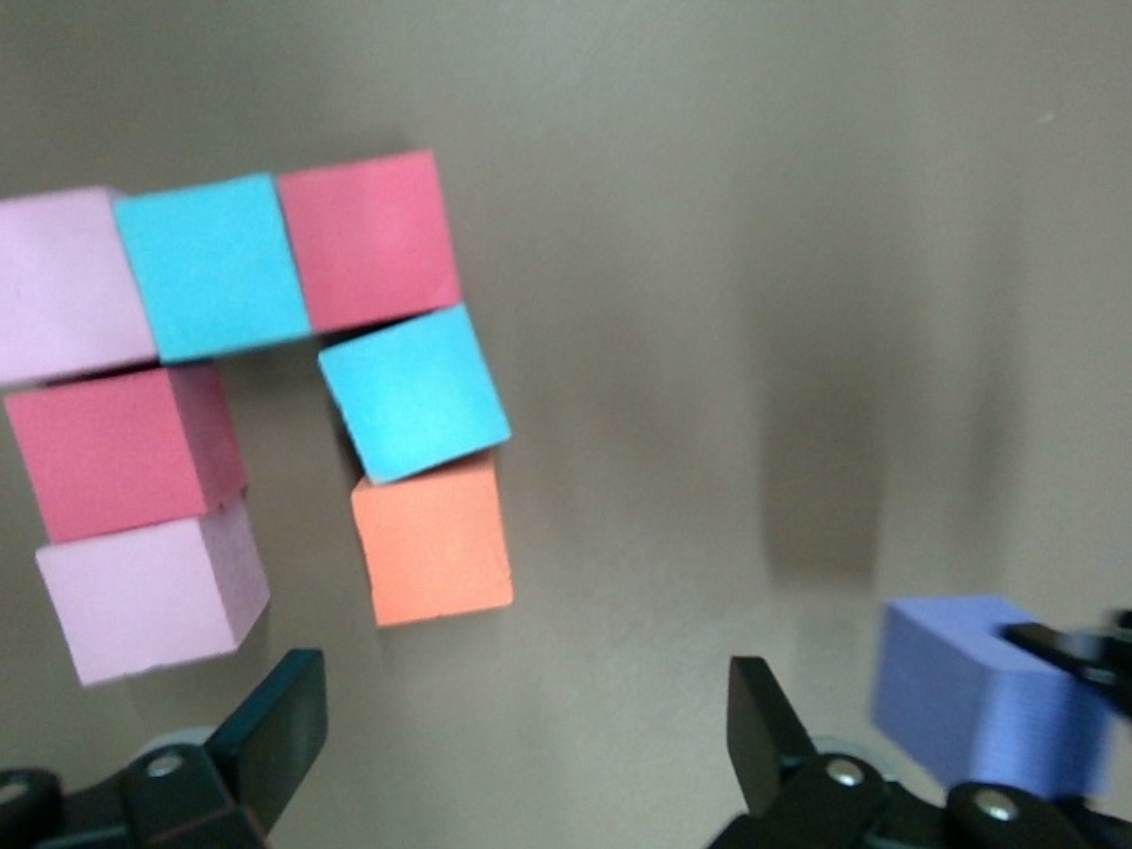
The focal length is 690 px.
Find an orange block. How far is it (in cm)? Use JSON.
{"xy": [430, 529], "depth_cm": 28.2}
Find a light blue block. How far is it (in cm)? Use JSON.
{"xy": [206, 246], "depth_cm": 25.5}
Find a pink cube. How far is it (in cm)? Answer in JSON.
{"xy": [170, 593], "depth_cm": 27.5}
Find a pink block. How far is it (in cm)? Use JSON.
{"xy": [367, 221], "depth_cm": 26.1}
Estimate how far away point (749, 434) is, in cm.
35.7
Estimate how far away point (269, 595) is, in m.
0.338
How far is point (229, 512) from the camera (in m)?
0.307
